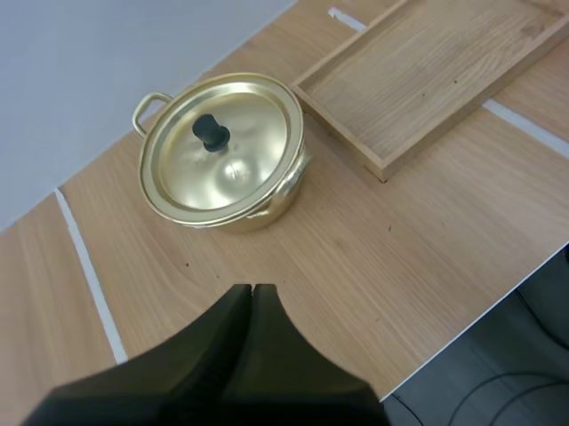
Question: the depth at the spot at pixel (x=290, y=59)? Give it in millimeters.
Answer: It's 375 millimeters away.

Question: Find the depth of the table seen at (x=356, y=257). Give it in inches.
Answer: Depth: 11.6 inches.

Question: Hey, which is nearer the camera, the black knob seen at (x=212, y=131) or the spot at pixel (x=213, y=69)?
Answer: The nearer one is the black knob seen at (x=212, y=131).

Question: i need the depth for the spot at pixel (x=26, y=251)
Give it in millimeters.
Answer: Looks like 376 millimeters.

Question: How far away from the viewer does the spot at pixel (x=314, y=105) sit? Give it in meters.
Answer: The depth is 0.330 meters.

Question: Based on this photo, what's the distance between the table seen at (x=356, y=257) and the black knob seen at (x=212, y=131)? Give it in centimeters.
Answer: Approximately 15.6 centimeters.

